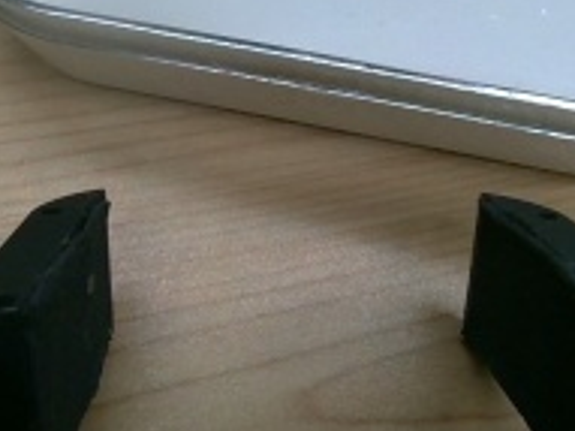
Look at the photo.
Query: Tell me how much more distant the spot at (507, 146) is than the spot at (25, 390). (in inches) Digits only.
Result: 2.0
Query: Need depth of the spot at (22, 360) from the camera. (in inches) Digits only.
Result: 2.5
Query: Which is nearer in depth, the spot at (64, 85) or the spot at (158, 426)?
Result: spot at (158, 426)
Query: Estimate the distance between the camera and the spot at (323, 103). (in inches) Digits only.
Result: 4.4
Query: Depth reading at the spot at (543, 330)? (in inches) Digits only.
Result: 3.1
Query: Give the 3D distance separating the spot at (158, 426) and the spot at (323, 103). (in inches) Digits only.
Result: 2.3
